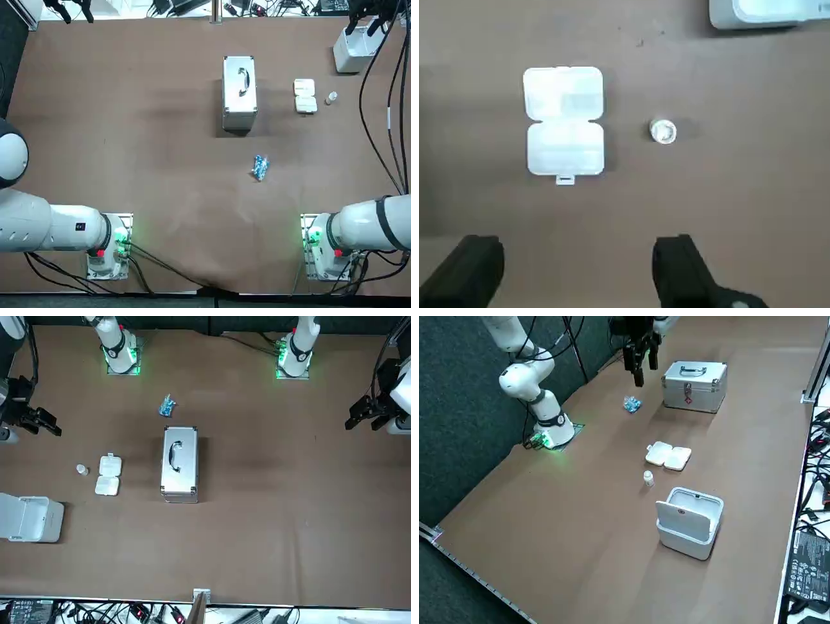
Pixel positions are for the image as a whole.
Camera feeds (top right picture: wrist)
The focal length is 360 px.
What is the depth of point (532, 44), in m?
0.51
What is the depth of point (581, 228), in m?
0.56
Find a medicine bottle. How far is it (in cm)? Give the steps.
Pixel: (663, 132)
Edge pixels: (649, 131), (676, 131)
Size in the image = 676 - 649 = 27 px
Actual size ~ 3.6 cm
Depth = focal length * actual size / size in the image = 360 * 3.6 / 27 = 48.0 cm
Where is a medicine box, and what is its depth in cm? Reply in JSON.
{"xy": [564, 123], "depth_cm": 51.5}
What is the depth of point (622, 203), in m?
0.55
